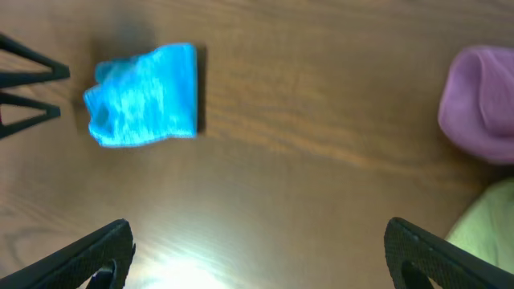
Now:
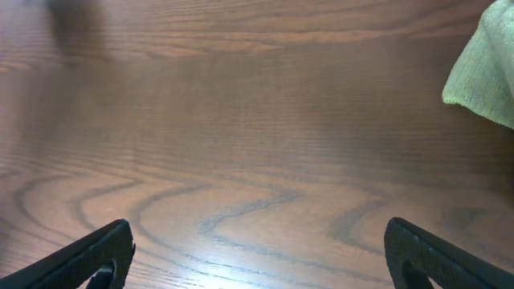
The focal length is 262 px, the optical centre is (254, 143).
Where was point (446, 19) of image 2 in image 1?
[454, 172]
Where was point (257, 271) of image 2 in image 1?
out of view
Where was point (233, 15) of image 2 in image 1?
[254, 103]
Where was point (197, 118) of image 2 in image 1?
[204, 208]
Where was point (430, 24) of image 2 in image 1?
[440, 173]
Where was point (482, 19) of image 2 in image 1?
[485, 194]
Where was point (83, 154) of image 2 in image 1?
[85, 214]
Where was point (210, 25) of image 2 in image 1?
[229, 106]
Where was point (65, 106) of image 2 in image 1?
[69, 153]
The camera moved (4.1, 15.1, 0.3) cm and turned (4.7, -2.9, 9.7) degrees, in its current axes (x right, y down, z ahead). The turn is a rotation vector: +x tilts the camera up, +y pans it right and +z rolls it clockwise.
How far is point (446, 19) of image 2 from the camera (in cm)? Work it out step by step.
Match in image 1: (454, 172)
Lens distortion: small
Corrected for the turn = (454, 172) rotated by (-4.7, 2.9, -9.7) degrees = (481, 158)
Shift in y = 158 - 19 = 139 px
Pixels from centre = 158 - 143 = 15 px
Depth = (focal length × move down - pixels from centre × move ahead) / shift = (262 × 15.1 - 15 × 0.3) / 139 = (3956.2 - 4.5) / 139 = 3951.7 / 139 = 28.4 cm
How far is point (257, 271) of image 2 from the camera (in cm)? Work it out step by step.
Match in image 1: out of view, so can't triangulate
Estimated depth ≈ 25.8 cm
